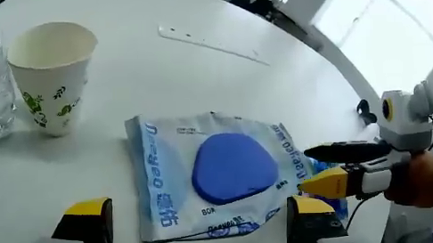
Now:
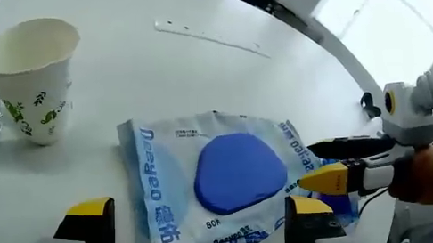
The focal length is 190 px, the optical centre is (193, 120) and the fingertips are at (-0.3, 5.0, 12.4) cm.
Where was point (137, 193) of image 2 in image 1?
[141, 181]
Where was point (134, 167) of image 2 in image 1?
[140, 157]
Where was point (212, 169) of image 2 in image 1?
[209, 164]
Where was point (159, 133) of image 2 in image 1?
[162, 129]
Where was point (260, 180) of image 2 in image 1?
[253, 176]
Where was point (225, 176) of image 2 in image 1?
[221, 170]
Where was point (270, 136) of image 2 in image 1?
[264, 137]
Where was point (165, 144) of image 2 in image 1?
[167, 139]
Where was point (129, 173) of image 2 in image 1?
[134, 163]
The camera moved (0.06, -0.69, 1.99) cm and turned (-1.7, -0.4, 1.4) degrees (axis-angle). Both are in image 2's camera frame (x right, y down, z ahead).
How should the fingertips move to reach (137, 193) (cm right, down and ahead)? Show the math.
Same point in image 1: (141, 181)
Lens distortion: too large to triangulate
Depth ≈ 12.6 cm
Right of the camera ≈ -4.1 cm
Down from the camera ≈ 5.3 cm
From the fingertips = (right, down, depth) - fingertips = (-4.1, 5.3, 12.6) - (-0.3, 5.0, 12.4) = (-3.8, 0.3, 0.2) cm
Is that point where the fingertips would close? maybe
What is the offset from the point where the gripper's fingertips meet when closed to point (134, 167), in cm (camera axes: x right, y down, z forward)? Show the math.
Same point in image 1: (140, 157)
Lens distortion: too large to triangulate
Depth ≈ 13.0 cm
Right of the camera ≈ -4.3 cm
Down from the camera ≈ 3.4 cm
From the fingertips = (right, down, depth) - fingertips = (-4.3, 3.4, 13.0) - (-0.3, 5.0, 12.4) = (-4.0, -1.6, 0.6) cm
Is that point where the fingertips would close? maybe
